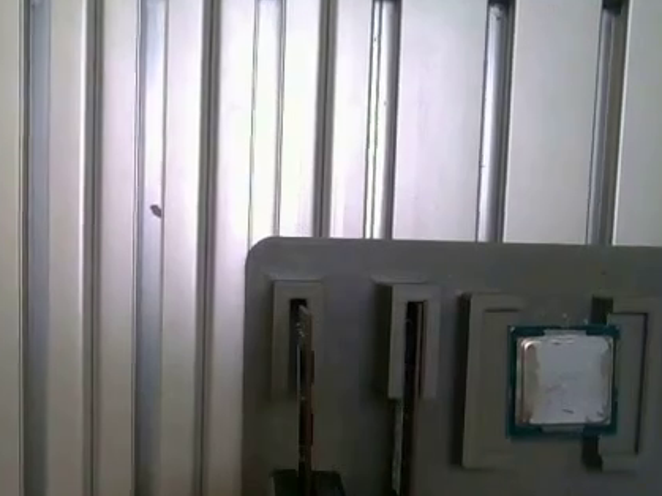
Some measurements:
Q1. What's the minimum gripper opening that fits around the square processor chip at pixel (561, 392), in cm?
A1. 3.4 centimeters

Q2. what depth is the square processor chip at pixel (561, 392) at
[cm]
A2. 20.0 centimeters

